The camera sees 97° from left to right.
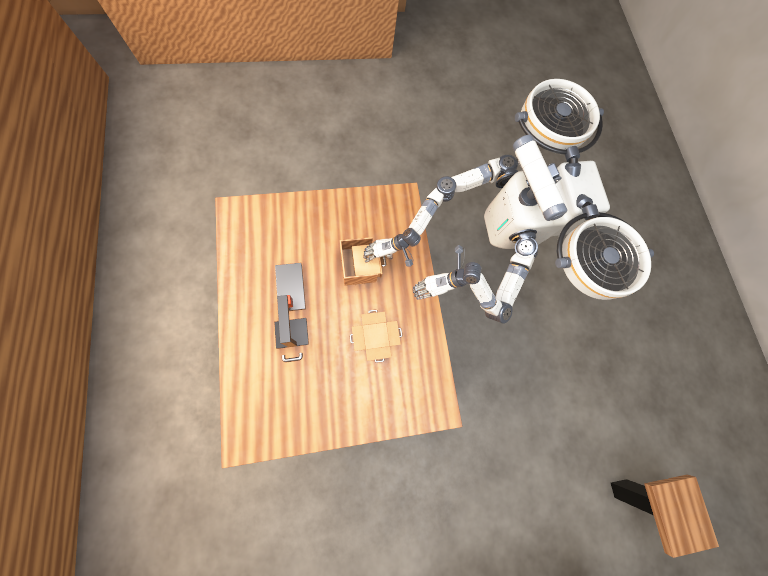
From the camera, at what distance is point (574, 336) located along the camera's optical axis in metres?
2.420

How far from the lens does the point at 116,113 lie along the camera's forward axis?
252.6cm

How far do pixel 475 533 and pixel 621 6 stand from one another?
4808mm

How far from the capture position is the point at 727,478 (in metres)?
2.266

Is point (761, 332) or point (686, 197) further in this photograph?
point (686, 197)

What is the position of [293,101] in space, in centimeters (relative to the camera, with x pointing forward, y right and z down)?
(270.2, -72.2, -148.7)

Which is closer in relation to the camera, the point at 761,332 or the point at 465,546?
the point at 465,546

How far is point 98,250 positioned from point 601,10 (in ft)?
15.865

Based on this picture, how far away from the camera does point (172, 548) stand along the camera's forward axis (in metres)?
1.876

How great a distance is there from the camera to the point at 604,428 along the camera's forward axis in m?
2.273

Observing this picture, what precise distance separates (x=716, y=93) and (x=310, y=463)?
13.192 ft

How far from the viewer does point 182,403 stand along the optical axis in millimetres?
2067

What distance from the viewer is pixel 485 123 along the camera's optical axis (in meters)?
2.827

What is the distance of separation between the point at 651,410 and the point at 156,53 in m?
4.451

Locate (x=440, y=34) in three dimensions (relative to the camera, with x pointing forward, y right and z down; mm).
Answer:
(3032, 506, -2268)

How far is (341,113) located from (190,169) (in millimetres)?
1221

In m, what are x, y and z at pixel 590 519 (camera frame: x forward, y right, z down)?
(2.119, 1.291, 1.448)

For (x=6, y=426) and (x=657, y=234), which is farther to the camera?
(x=657, y=234)

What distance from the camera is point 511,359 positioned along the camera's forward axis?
2.333m

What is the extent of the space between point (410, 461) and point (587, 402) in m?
1.273

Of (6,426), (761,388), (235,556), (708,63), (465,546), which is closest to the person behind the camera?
(6,426)

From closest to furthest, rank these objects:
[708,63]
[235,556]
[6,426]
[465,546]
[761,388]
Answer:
[6,426], [235,556], [465,546], [761,388], [708,63]

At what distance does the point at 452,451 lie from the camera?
2.144 m
